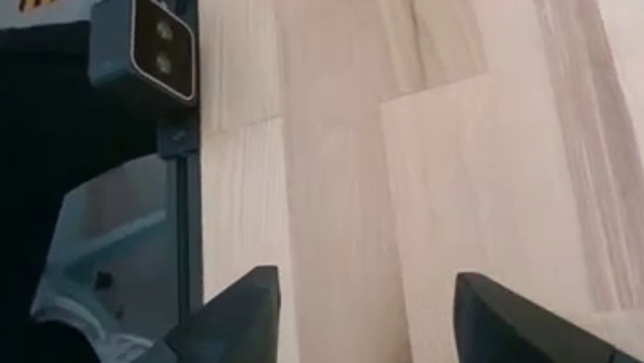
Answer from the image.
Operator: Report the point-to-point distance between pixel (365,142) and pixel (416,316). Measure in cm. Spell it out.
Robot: eight centimetres
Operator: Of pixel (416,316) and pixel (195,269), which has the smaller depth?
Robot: pixel (416,316)
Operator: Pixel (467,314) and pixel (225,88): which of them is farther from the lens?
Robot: pixel (225,88)
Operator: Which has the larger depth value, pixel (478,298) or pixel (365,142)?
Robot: pixel (365,142)
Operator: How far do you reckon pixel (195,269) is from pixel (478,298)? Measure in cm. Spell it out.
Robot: twenty centimetres
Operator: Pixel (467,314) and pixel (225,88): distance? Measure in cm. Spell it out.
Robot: twenty-two centimetres
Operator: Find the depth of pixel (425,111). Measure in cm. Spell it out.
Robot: twenty-five centimetres
